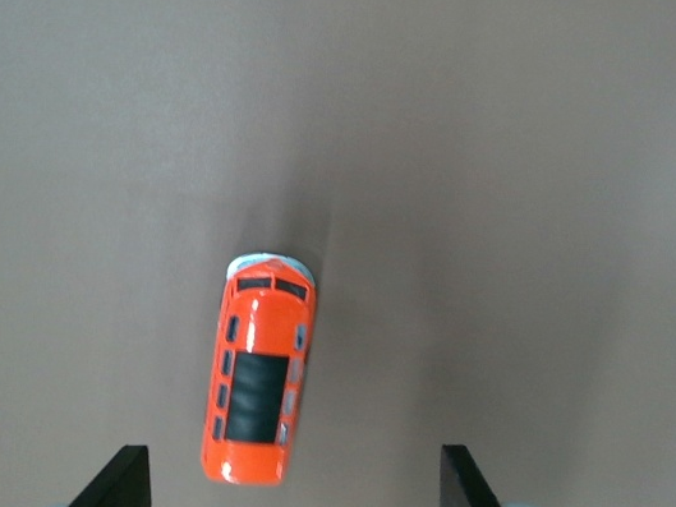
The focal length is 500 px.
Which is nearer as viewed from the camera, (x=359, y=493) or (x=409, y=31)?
(x=409, y=31)

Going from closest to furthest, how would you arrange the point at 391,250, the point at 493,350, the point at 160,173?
the point at 160,173, the point at 391,250, the point at 493,350

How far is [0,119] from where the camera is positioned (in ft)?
0.83

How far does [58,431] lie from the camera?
284 mm

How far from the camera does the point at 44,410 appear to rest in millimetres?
281

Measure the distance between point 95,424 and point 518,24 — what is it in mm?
341

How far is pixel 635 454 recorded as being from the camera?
0.35m

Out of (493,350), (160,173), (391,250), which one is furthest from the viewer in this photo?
(493,350)

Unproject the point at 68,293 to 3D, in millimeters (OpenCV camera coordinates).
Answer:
(-151, 22, 273)

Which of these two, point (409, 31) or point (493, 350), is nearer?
point (409, 31)

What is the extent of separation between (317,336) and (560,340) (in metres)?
0.16

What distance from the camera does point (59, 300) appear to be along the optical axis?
0.27 m

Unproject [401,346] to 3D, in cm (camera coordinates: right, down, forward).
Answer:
(4.0, 5.9, 31.2)

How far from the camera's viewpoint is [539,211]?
31.1 centimetres

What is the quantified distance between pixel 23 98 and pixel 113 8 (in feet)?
0.22

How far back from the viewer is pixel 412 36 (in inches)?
11.07

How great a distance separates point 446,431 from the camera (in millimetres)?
326

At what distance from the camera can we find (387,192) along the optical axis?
0.964 feet

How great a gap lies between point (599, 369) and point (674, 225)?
106 mm

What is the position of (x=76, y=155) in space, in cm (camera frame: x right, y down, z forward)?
(-14.0, -5.3, 26.2)

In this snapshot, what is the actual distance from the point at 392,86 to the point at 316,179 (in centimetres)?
6.8

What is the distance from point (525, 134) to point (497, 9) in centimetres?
7.3

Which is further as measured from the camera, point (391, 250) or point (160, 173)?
point (391, 250)
